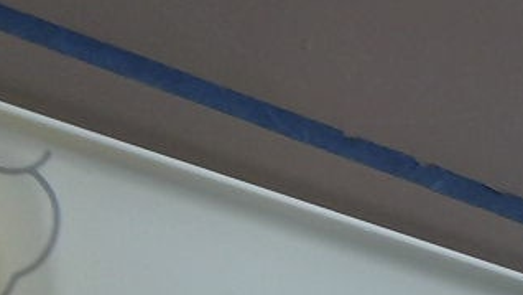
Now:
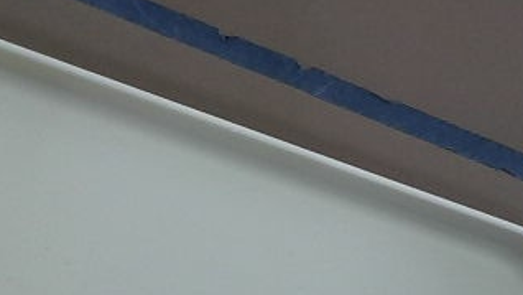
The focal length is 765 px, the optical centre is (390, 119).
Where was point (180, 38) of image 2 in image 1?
[310, 141]
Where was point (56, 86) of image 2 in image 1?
[202, 191]
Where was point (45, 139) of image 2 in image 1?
[193, 240]
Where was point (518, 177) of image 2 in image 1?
out of view
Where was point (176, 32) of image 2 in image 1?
[307, 135]
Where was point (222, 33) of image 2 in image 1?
[348, 135]
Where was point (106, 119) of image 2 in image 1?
[247, 220]
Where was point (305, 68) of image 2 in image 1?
[423, 165]
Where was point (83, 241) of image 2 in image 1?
out of view
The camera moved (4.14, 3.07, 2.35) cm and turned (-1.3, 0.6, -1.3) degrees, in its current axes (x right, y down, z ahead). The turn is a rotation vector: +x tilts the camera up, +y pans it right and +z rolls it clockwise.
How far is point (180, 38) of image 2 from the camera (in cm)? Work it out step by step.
Match in image 1: (310, 141)
Lens distortion: small
With the camera's turn undone = (310, 141) rotated by (1.3, -0.6, 1.3) degrees = (302, 122)
Parallax in x = 302 - 180 = 122 px
Pixels from centre = 302 - 390 = -88 px
Depth = (focal length · move right - pixels from centre · move ahead) / parallax = (765 · 4.14 - (-88) · 2.35) / 122 = (3167.1 - (-206.8)) / 122 = 3373.9 / 122 = 27.7 cm
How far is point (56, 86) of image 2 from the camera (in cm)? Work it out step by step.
Match in image 1: (202, 191)
Lens distortion: small
With the camera's turn undone = (202, 191) rotated by (1.3, -0.6, 1.3) degrees = (192, 169)
Parallax in x = 192 - 56 = 136 px
Pixels from centre = 192 - 390 = -198 px
Depth = (focal length · move right - pixels from centre · move ahead) / parallax = (765 · 4.14 - (-198) · 2.35) / 136 = (3167.1 - (-465.3)) / 136 = 3632.4 / 136 = 26.7 cm
